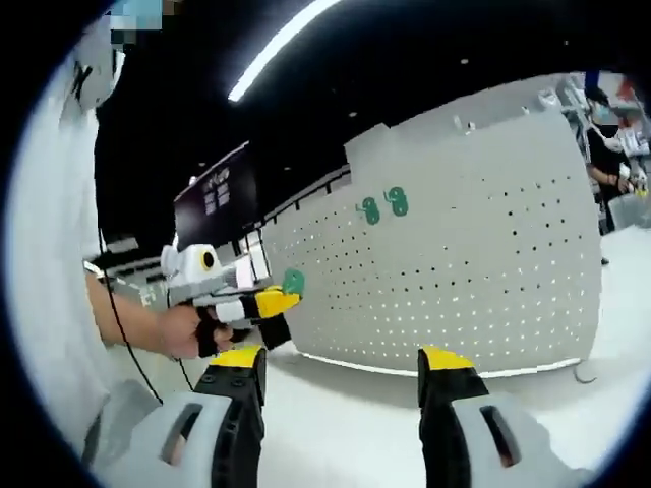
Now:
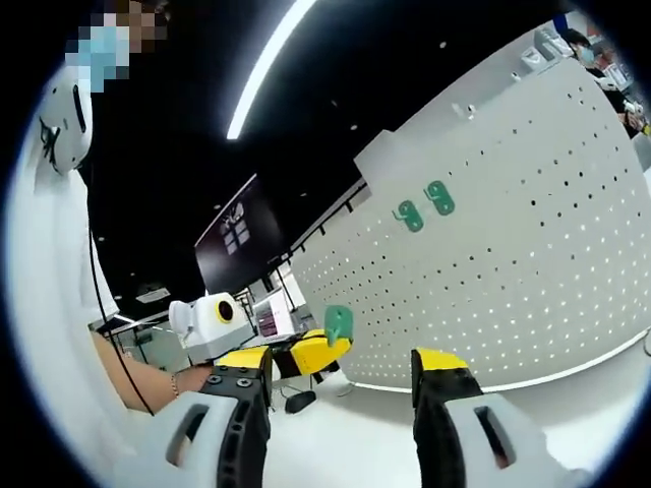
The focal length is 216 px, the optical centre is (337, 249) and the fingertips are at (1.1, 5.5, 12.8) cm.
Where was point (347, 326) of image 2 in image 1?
[299, 285]
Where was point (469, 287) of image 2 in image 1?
[418, 278]
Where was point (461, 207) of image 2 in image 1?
[414, 212]
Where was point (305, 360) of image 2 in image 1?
[265, 304]
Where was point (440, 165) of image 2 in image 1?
[406, 174]
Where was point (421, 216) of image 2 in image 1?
[379, 212]
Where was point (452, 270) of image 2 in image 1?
[406, 261]
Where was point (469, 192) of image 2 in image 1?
[422, 201]
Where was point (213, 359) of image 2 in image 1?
[192, 299]
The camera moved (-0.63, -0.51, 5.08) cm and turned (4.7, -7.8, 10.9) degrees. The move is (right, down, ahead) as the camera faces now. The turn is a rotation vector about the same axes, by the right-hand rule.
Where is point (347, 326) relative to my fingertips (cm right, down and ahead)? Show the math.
Match in image 1: (299, 285)
Lens distortion: too large to triangulate
Estimated depth: about 19.2 cm
Right of the camera: about 0.9 cm
Down from the camera: about 7.1 cm
From the fingertips = (right, down, depth) - fingertips = (0.9, 7.1, 19.2) - (1.1, 5.5, 12.8) = (-0.2, 1.6, 6.4) cm
Between the fingers? no
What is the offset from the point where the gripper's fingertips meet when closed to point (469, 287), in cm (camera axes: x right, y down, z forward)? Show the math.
Match in image 1: (418, 278)
Lens distortion: too large to triangulate
Estimated depth: about 24.1 cm
Right of the camera: about 17.2 cm
Down from the camera: about 4.9 cm
From the fingertips = (right, down, depth) - fingertips = (17.2, 4.9, 24.1) - (1.1, 5.5, 12.8) = (16.1, -0.6, 11.3) cm
Between the fingers? no
